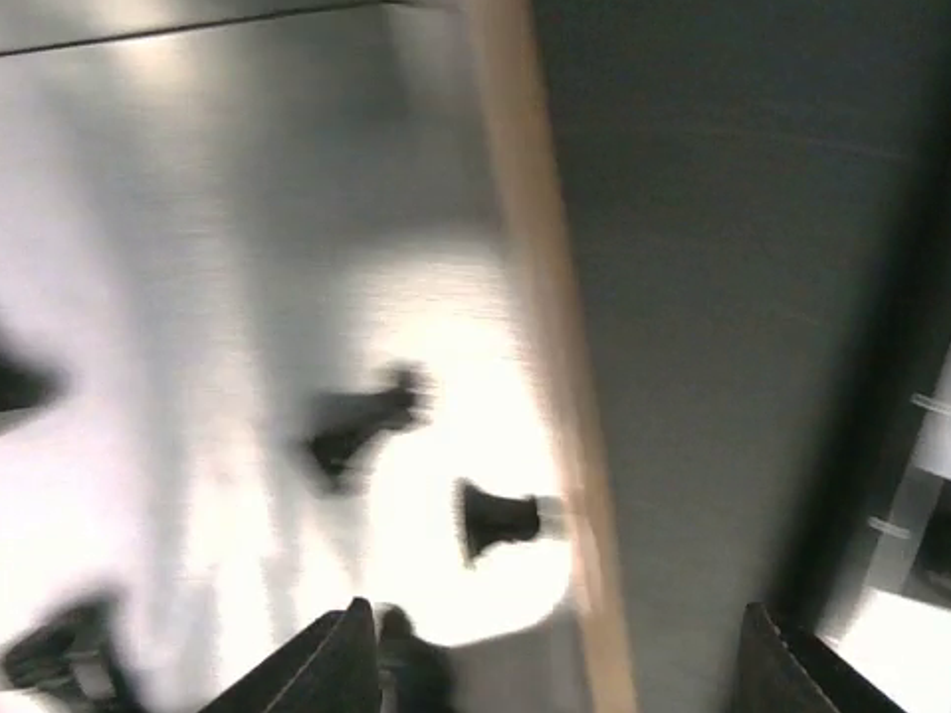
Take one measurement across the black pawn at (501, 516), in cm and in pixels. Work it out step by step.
True span ≈ 1.8 cm
Opposite edges: (464, 522), (539, 512)
Span in the image = sqrt((539 - 464)^2 + (522 - 512)^2) = 76 px
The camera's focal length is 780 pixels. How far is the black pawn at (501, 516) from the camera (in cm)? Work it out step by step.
Distance = focal length * true span / span in the image = 780 * 1.8 / 76 = 18.5 cm
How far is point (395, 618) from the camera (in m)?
0.190
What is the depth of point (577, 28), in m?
0.178
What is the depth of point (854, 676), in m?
0.073
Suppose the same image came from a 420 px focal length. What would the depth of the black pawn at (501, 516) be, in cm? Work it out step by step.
Distance = focal length * true span / span in the image = 420 * 1.8 / 76 = 9.9 cm
